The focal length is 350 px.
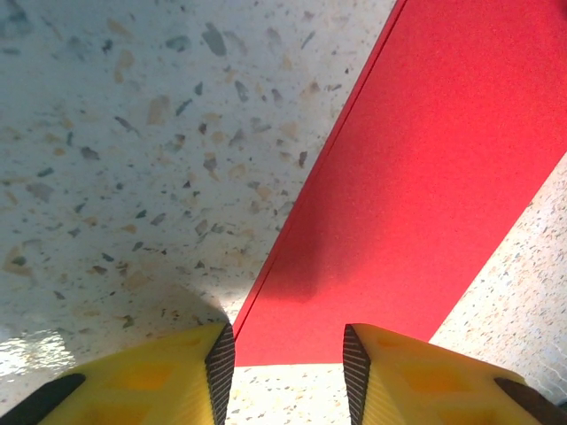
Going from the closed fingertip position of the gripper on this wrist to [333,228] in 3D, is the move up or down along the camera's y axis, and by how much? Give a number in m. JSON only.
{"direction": "up", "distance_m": 0.030}

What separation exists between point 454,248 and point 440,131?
1.91 inches

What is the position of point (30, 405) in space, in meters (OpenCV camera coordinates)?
(-0.041, 0.032, 0.056)

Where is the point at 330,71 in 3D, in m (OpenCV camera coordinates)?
(0.009, -0.028, 0.068)

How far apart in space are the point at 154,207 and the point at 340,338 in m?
0.080

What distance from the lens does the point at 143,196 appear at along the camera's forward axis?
0.211 feet

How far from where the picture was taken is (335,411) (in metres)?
0.143

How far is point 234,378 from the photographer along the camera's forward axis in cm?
10.3

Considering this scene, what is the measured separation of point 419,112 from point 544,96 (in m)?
0.048

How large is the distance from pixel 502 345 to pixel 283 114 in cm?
20.1

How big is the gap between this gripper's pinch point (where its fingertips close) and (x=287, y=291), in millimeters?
13

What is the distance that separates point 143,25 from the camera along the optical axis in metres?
0.051

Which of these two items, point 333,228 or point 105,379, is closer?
point 105,379

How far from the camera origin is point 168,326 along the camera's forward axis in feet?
0.270

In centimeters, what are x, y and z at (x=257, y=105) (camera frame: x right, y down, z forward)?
(-0.5, -2.0, 6.5)

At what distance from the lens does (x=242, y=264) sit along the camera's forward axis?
0.082 meters

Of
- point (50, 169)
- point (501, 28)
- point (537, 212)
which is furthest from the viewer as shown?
point (537, 212)

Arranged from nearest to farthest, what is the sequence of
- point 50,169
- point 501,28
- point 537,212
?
point 50,169, point 501,28, point 537,212

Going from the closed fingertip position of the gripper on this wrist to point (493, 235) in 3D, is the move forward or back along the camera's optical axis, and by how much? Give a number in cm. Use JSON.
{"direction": "forward", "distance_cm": 3.3}

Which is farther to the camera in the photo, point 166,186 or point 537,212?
point 537,212

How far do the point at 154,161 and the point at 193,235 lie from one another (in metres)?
0.018

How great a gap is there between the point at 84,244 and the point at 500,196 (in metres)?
0.123

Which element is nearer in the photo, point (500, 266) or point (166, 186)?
point (166, 186)

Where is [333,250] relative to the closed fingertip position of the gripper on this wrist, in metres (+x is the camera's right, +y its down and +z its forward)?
(0.012, -0.024, 0.000)

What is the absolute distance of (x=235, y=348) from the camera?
0.313ft

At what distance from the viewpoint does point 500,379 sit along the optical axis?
6.2cm

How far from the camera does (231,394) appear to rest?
10.6 cm
